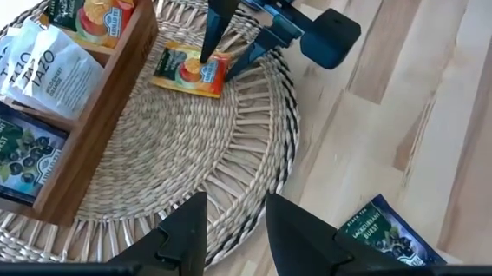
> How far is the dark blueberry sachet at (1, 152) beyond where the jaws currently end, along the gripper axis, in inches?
4.5
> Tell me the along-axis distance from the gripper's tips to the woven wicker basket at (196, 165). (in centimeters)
15.8
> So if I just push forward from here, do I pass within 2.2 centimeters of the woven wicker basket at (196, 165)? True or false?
False.
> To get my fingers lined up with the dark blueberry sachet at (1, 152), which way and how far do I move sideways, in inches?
left 7.2
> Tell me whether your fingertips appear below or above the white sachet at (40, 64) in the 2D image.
Below.
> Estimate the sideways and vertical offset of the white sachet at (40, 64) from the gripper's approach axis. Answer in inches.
left 6.0, then up 2.0
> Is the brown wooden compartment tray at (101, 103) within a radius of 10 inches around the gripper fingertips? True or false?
True.
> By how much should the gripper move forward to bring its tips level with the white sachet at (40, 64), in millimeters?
138
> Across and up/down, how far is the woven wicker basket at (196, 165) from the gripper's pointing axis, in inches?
left 1.2, then down 1.7
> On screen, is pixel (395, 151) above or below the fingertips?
Above.
